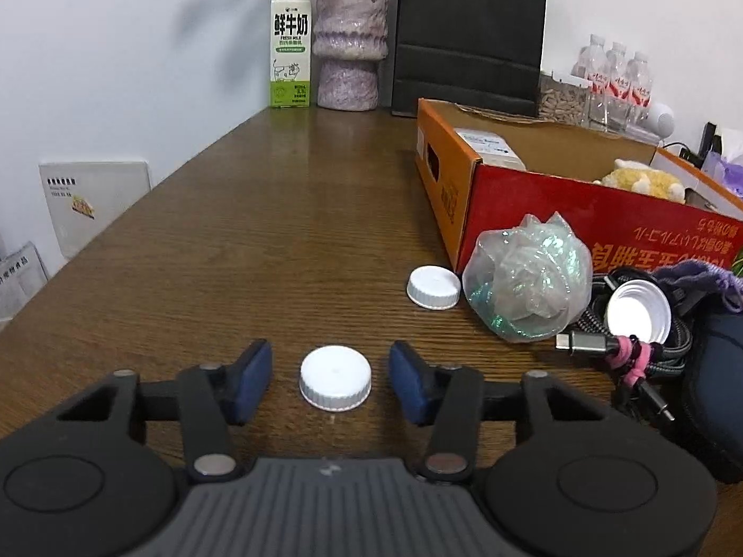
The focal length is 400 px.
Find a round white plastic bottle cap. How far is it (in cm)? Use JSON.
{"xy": [333, 374], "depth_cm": 15.3}
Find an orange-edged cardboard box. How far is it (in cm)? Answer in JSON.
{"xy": [627, 228], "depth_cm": 19.4}
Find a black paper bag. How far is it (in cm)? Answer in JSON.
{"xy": [468, 42], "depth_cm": 56.7}
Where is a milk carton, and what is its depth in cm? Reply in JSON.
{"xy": [292, 1], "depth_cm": 58.6}
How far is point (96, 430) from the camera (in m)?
0.061
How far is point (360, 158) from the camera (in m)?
0.422
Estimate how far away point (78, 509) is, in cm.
4.0
